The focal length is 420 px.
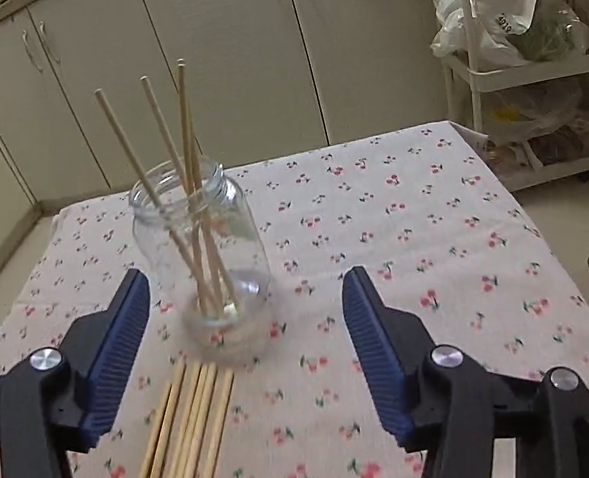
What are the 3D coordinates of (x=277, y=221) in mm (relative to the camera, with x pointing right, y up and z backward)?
(-17, 17, -405)

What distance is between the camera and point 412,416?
0.236ft

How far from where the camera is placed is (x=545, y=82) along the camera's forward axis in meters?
0.818

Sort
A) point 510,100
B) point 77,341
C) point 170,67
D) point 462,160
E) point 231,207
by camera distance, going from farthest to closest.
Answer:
1. point 170,67
2. point 510,100
3. point 462,160
4. point 231,207
5. point 77,341

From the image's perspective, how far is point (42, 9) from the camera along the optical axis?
886mm

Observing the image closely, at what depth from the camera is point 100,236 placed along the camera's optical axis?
450 millimetres

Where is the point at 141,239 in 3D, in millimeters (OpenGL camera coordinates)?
(-102, -2, -268)

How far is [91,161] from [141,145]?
21.1 centimetres

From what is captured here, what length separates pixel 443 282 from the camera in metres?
0.298

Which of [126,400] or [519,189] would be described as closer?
[126,400]

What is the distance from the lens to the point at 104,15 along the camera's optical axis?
913mm

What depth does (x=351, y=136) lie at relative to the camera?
3.720 ft

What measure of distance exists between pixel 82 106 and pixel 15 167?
17.42 inches

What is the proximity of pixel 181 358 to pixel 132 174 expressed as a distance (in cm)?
111.0

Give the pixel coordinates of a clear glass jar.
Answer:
(204, 257)

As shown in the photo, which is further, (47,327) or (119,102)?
(119,102)

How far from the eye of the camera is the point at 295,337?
0.297m

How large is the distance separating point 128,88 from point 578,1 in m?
1.192
